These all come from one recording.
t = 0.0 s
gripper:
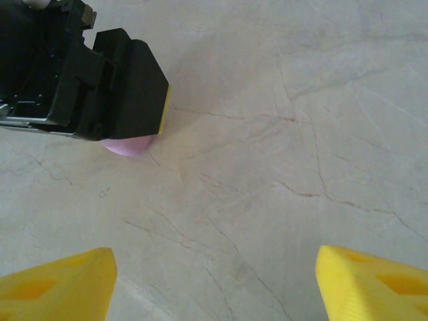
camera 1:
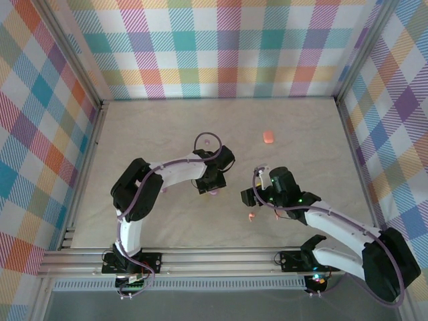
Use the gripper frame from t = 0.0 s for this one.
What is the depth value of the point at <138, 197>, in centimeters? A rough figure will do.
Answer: 20
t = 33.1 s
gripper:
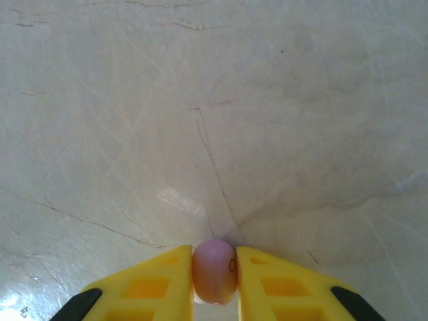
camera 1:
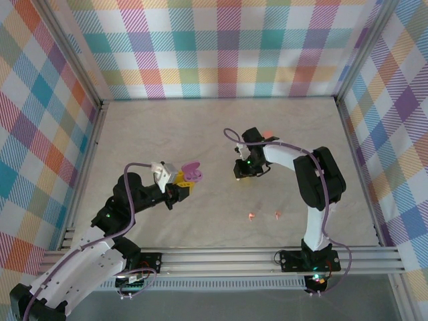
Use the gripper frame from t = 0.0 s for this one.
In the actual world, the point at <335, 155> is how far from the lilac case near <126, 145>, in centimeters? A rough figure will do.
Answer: 15
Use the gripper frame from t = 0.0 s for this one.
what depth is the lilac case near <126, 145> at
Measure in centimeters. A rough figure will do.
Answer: 20
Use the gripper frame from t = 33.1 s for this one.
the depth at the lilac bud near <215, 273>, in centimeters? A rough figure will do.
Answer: 8
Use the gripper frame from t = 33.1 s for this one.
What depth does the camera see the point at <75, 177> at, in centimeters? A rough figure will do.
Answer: 11
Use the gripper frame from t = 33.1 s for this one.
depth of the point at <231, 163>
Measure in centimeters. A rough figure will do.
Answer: 9
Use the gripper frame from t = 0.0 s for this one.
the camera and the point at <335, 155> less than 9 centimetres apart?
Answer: no
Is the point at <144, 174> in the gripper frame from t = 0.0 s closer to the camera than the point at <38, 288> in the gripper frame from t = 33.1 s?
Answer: no
